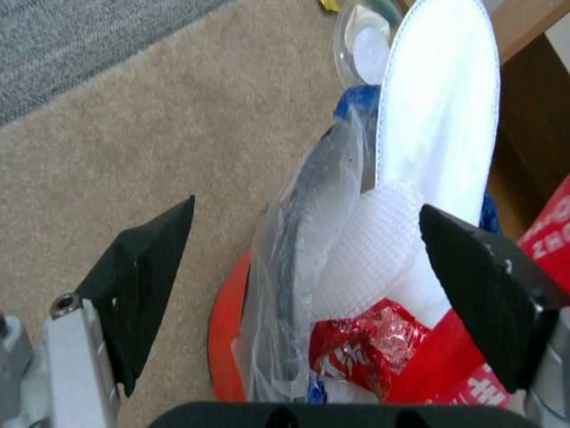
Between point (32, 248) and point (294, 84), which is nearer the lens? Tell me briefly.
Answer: Of point (32, 248) and point (294, 84), the one nearer the lens is point (32, 248).
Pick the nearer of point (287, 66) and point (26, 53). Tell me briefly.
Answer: Of point (26, 53) and point (287, 66), the one nearer the lens is point (26, 53).
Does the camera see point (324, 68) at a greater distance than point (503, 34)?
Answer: Yes
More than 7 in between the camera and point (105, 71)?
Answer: Yes
